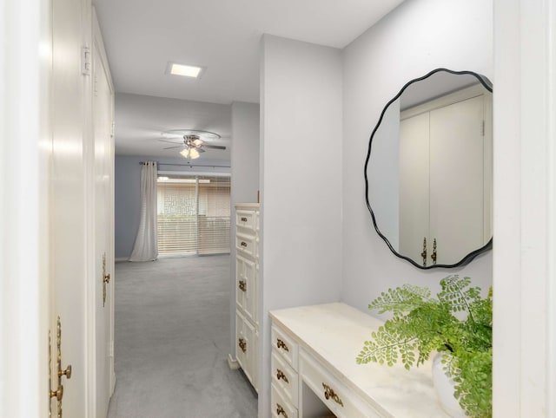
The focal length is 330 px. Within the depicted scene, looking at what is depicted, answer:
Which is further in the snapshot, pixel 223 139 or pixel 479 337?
pixel 223 139

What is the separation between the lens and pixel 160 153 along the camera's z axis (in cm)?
787

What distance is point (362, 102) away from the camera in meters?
1.98

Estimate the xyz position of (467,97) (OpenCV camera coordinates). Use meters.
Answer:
(0.77, -0.45, 1.36)

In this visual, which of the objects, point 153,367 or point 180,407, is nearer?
point 180,407

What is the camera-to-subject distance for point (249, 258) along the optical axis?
8.14 feet

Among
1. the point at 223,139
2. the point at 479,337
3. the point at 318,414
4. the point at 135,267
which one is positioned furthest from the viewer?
the point at 135,267

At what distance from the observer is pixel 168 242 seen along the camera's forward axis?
879 cm

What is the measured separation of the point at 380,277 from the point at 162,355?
2398mm

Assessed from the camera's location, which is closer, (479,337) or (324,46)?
(479,337)

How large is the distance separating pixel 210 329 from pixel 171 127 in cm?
284

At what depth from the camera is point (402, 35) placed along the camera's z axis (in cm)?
170

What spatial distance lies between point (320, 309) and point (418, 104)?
4.14 feet

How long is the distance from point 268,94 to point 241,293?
5.19ft

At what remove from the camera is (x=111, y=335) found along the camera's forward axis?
2541mm

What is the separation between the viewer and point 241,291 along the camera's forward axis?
270 cm

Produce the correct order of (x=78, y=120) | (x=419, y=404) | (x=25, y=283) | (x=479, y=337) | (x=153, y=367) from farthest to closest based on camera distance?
1. (x=153, y=367)
2. (x=78, y=120)
3. (x=419, y=404)
4. (x=479, y=337)
5. (x=25, y=283)

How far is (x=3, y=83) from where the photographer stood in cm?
34

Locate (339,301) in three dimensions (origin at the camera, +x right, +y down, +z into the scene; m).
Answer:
(0.40, 0.60, 2.17)

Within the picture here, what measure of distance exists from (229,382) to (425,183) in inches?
86.9

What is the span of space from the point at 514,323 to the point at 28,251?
0.81 m

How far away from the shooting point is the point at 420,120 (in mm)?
1594

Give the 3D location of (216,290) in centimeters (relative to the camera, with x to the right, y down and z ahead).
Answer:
(-103, 138, 564)
